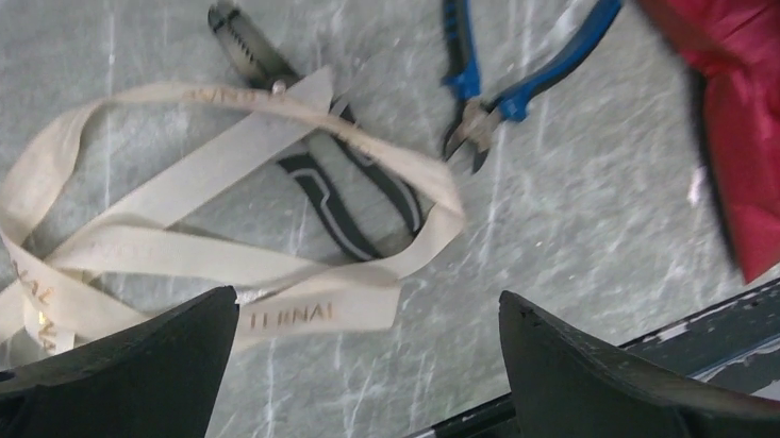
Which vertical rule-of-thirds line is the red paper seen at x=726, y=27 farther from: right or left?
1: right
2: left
2
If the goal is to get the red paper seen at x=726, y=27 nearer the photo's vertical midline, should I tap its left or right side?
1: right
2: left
1
